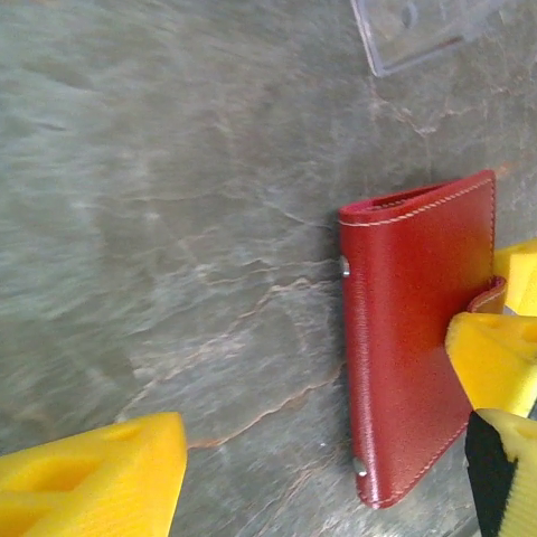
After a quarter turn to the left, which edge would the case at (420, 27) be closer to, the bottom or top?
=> Top
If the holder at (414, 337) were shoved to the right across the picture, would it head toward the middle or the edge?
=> The edge
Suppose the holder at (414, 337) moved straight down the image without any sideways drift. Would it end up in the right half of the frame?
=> Yes
